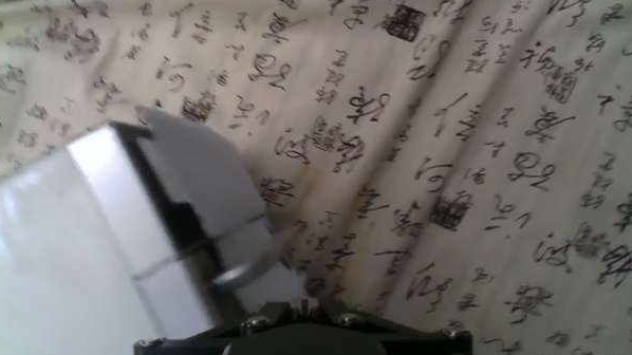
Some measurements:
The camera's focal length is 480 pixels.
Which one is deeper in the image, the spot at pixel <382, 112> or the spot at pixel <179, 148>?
spot at pixel <382, 112>
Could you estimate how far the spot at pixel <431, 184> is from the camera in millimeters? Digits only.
480
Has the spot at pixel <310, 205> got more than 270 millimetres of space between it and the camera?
Yep
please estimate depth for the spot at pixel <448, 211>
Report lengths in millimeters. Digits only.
485
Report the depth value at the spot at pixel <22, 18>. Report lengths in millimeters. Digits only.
497
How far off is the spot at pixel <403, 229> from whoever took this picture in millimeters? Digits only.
482
